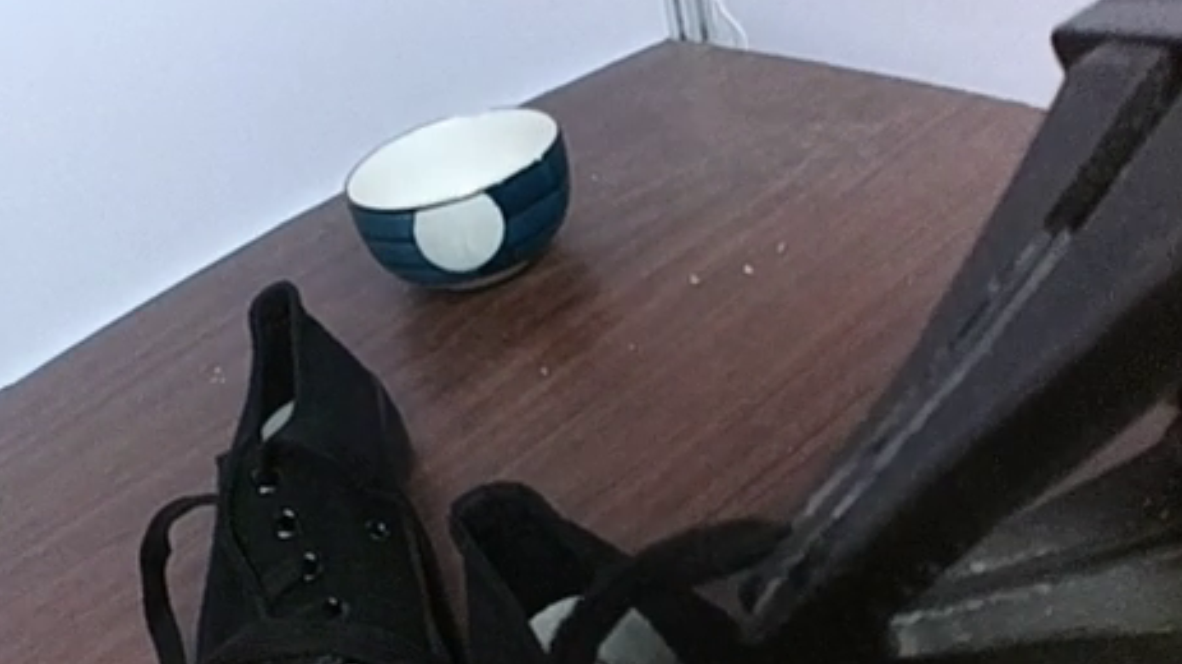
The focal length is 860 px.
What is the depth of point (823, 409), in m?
0.311
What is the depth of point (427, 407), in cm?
35.3
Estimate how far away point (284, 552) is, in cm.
22.3
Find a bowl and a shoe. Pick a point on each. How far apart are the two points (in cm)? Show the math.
Bowl: at (458, 203), depth ≈ 36.8 cm
Shoe: at (322, 642), depth ≈ 19.6 cm
Difference in the image plane ≈ 13.5 cm
Depth difference = 36.8 - 19.6 = 17.2 cm
Distance = √(difference in the image plane² + depth difference²) = √(13.5² + 17.2²) = 21.9 cm
